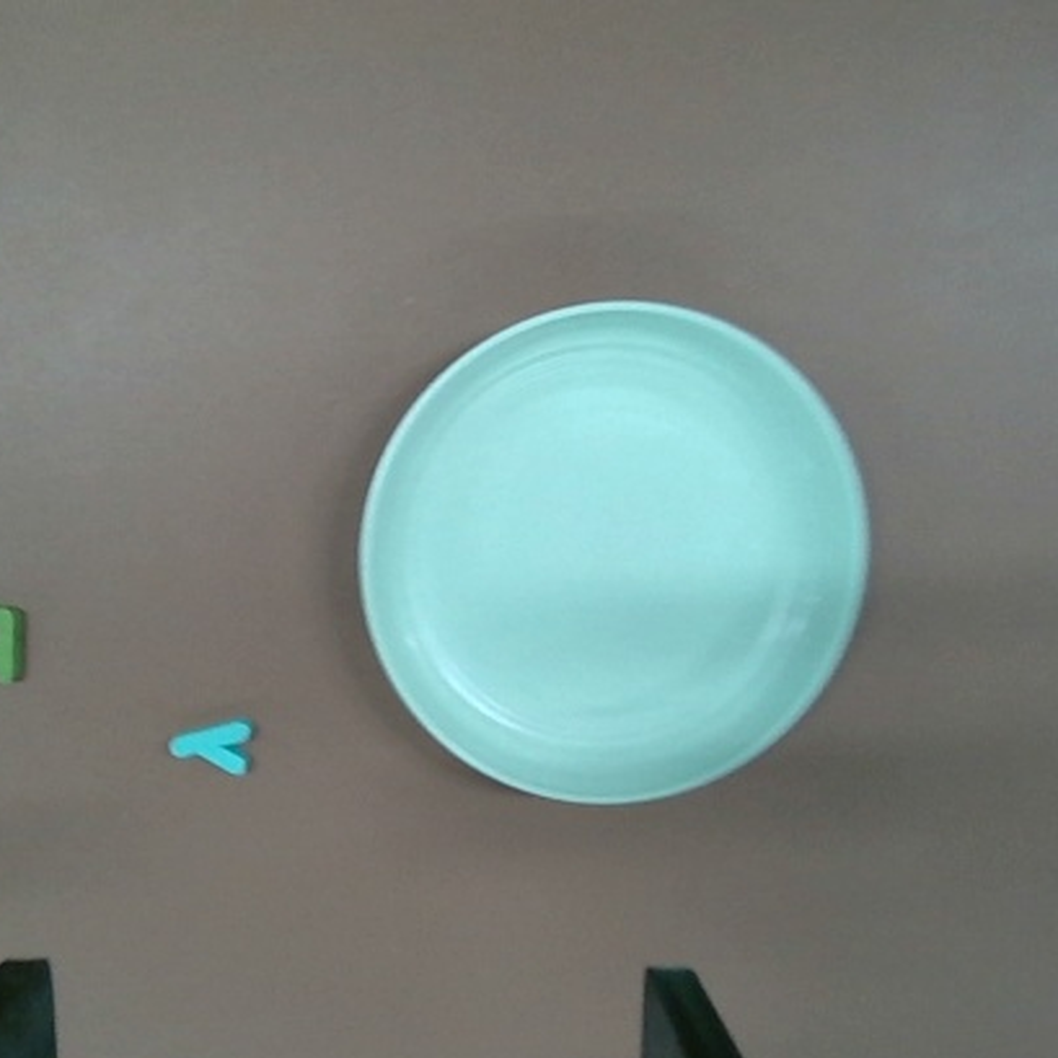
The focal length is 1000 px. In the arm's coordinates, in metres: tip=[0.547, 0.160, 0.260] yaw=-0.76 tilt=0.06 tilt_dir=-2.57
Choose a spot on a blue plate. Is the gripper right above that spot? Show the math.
Blue plate: pixel (614, 541)
Spot straight below the gripper: (398, 672)
Error right in the picture ~ 0.089 m
Error up in the picture ~ 0.049 m
Picture right, in the arm's axes = (cos(yaw), sin(yaw)) = (cos(-0.76), sin(-0.76)) = (0.725, -0.689)
Picture up, in the arm's axes = (-sin(yaw), cos(yaw)) = (0.689, 0.725)
Move = error right * picture right + error up * picture up = 0.089 * (0.725, -0.689) + 0.049 * (0.689, 0.725) = (0.098, -0.026) m
Target = tip + move = (0.547, 0.160) + (0.098, -0.026) = (0.645, 0.134) m
Length of the move = sqrt(0.098**2 + (-0.026)**2) = 0.101 m
Lined up (within 0.02 m)? 0.101 >= 0.02, so no
